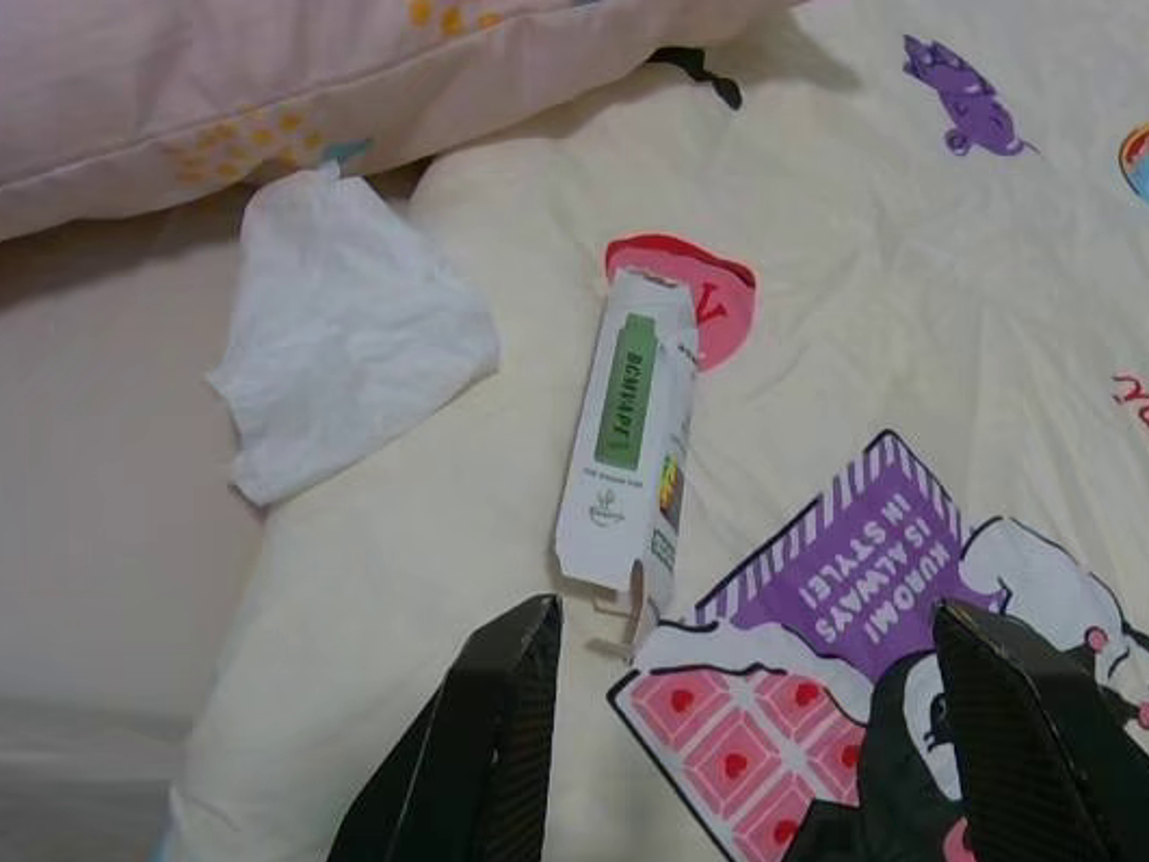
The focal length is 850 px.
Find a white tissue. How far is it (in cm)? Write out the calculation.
Location: (358, 334)
Edges: (213, 382), (434, 250)
Size in pixels = √((434 - 213)² + (382 - 250)²) = 257 px
Real size ≈ 9.2 cm
Distance from the camera = focal length · real size / size in pixels = 850 · 9.2 / 257 = 30.4 cm
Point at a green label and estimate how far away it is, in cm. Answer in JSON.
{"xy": [637, 347], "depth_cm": 33.2}
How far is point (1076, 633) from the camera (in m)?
0.373
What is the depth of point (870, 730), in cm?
32.3
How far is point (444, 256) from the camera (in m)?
0.317
